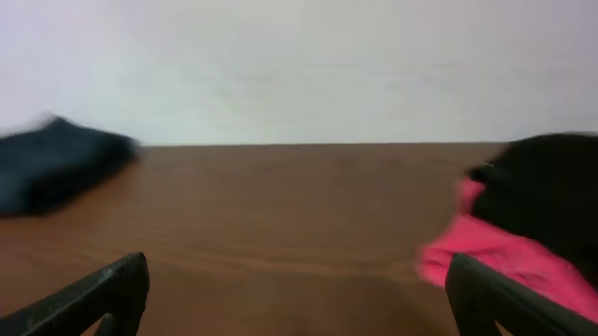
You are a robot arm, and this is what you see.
How far is pixel (x=287, y=206) from me, looking through this camera (centimetres)? A rough figure will do. Leave out the unit. 44
How far is pixel (x=560, y=153) from me, looking through this camera (centimetres)? A rough figure will do. Leave out the unit. 44
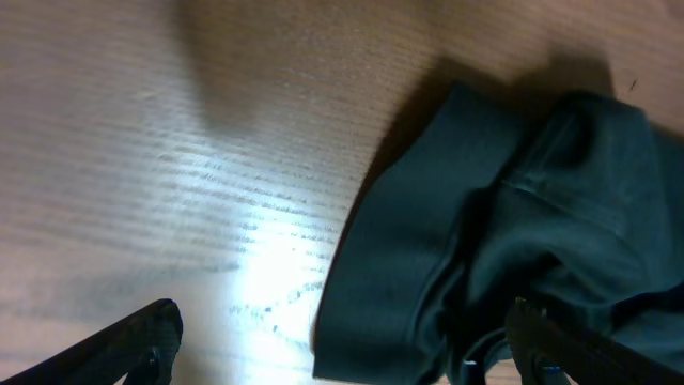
How far is pixel (x=413, y=89) from me, looking through this camera (centimetres)? A rough figure will do. Leave out the unit. 17
How far is pixel (x=386, y=251) from me, looking through this camera (centimetres)? A rough figure will do. Leave out the unit. 20
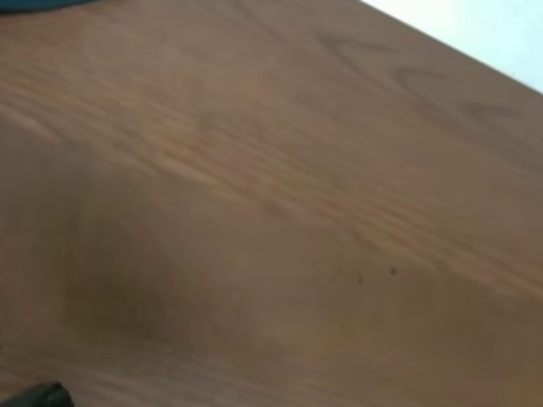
How far is pixel (x=222, y=73) from me, looking through this camera (centimetres)? A rough figure will do. Leave out the unit. 57
How far is pixel (x=315, y=300) from me, looking through this camera (centimetres)? A rough figure will do. Leave out the unit. 49
